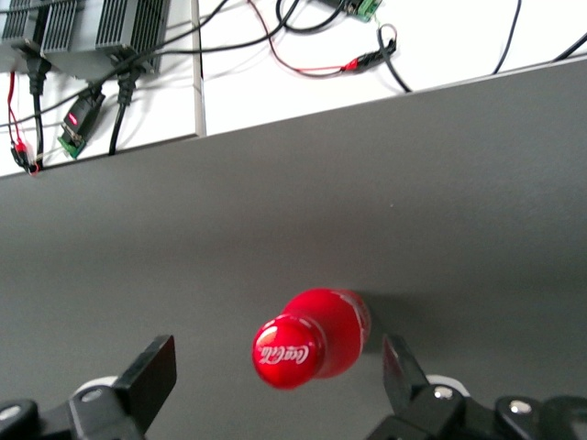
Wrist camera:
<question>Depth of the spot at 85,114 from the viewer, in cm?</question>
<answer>It's about 41.2 centimetres away.</answer>
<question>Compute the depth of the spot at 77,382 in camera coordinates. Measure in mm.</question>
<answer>I'd say 365 millimetres.</answer>
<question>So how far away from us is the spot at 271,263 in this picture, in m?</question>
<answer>I'd estimate 0.344 metres.</answer>
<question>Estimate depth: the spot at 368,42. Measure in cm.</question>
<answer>Approximately 37.8 centimetres.</answer>
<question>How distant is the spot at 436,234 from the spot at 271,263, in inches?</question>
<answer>Roughly 6.1 inches in a straight line.</answer>
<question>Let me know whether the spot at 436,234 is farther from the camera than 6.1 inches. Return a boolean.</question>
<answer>true</answer>
